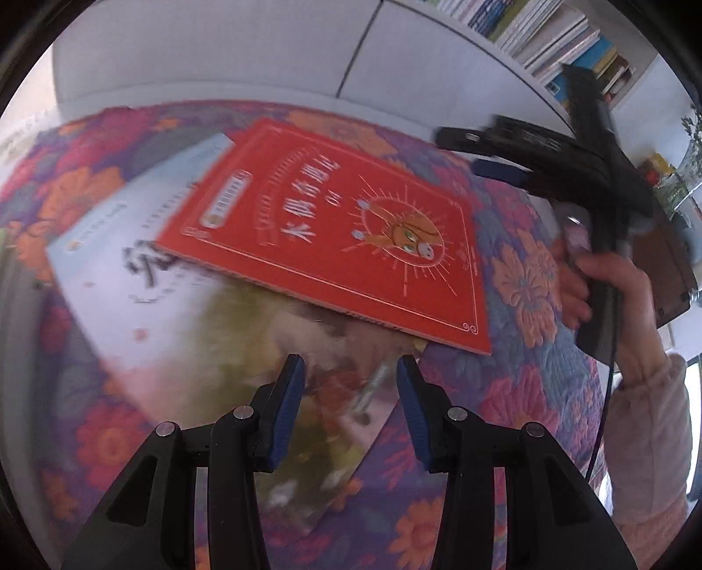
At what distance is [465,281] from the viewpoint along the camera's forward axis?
194 millimetres

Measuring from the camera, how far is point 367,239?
0.564 ft

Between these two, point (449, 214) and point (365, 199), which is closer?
point (365, 199)

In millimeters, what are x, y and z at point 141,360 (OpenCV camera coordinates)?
(-97, 32, 97)

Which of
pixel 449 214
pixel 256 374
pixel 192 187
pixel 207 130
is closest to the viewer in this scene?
pixel 256 374

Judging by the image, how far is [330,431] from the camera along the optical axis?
4.63 inches

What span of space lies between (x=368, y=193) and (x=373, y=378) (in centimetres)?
13.5

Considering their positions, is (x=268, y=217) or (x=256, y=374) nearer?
(x=256, y=374)

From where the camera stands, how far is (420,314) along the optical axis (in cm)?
16.2

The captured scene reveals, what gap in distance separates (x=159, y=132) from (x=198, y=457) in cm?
24.4

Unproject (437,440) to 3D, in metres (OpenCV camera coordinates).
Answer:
(0.025, 0.043, 0.066)

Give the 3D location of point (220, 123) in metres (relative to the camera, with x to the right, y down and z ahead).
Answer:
(-0.116, -0.153, 0.188)

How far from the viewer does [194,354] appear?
109 mm

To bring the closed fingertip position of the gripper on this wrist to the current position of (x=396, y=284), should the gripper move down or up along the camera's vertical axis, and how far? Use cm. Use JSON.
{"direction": "up", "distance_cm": 4.0}

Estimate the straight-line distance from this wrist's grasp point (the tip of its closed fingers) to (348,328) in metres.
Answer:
0.021

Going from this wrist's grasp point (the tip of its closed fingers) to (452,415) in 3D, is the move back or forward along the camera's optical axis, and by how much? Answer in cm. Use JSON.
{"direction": "back", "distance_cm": 5.9}

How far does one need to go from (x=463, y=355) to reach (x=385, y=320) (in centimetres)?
6.6

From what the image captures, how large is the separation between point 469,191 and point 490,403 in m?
0.232

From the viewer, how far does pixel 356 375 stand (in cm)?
13.5

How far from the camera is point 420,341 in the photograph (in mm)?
159

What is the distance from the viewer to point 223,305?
12.5 cm

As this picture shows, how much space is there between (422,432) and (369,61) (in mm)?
396

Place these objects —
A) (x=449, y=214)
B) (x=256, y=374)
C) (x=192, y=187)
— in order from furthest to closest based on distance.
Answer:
(x=449, y=214), (x=192, y=187), (x=256, y=374)

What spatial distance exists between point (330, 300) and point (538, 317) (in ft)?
0.718

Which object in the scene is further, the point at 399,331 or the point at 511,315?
the point at 511,315

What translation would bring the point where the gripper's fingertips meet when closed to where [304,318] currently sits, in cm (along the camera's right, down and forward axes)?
(-2.3, -2.1, 0.8)

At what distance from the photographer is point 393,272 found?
0.168 metres
